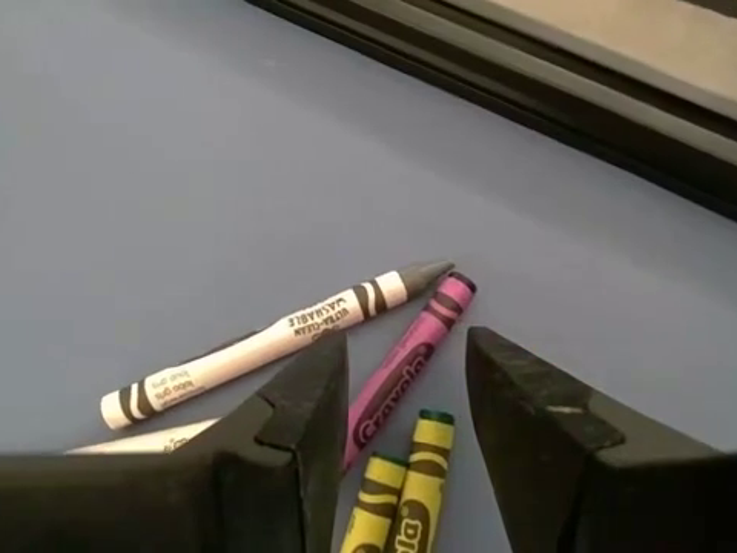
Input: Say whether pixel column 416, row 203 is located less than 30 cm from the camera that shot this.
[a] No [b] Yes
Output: [b] Yes
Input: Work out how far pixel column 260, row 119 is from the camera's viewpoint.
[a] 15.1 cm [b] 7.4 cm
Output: [a] 15.1 cm
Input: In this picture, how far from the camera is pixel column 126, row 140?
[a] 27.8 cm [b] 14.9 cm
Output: [b] 14.9 cm
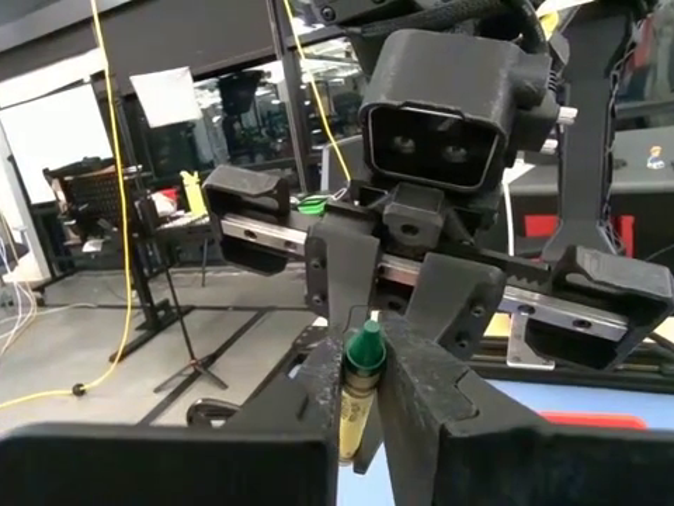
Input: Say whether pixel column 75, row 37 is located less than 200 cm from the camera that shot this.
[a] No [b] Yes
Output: [a] No
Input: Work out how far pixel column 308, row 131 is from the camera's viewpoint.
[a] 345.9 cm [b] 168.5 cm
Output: [a] 345.9 cm
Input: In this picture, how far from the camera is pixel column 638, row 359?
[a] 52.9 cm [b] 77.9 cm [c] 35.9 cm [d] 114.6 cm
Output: [a] 52.9 cm
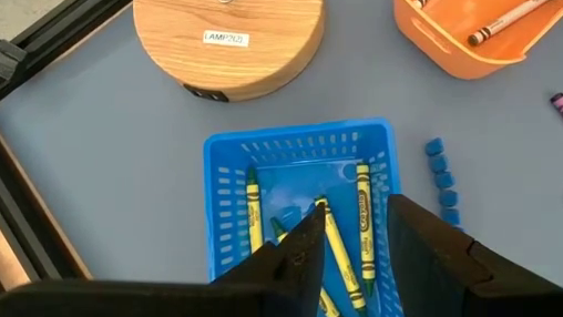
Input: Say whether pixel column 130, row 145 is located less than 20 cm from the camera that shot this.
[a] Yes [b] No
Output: [b] No
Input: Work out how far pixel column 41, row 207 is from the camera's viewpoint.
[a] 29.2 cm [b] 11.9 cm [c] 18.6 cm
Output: [a] 29.2 cm
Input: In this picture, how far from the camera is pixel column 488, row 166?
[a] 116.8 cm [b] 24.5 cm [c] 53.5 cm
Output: [b] 24.5 cm
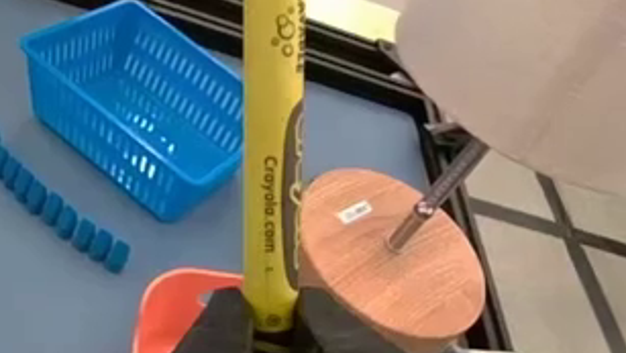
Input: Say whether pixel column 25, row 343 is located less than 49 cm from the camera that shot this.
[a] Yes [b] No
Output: [a] Yes
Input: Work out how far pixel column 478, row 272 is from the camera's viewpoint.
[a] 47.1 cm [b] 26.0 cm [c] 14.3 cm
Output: [a] 47.1 cm
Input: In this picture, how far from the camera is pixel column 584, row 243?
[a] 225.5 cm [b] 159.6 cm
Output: [a] 225.5 cm
